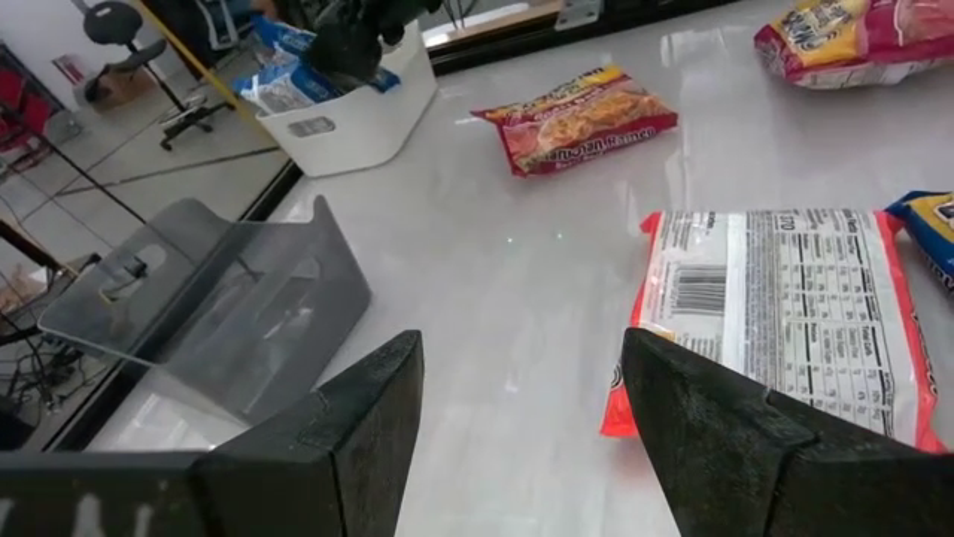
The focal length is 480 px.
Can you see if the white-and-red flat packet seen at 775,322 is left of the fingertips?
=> Nope
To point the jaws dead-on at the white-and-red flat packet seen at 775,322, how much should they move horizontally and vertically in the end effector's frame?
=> Right 11.4 cm; down 3.3 cm
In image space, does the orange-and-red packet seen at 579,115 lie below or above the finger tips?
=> Above
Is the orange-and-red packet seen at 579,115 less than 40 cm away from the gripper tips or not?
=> Yep
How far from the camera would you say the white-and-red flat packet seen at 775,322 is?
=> 20.2 cm
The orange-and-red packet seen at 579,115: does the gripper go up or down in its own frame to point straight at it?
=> Up
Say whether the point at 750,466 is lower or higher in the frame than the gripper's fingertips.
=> Lower
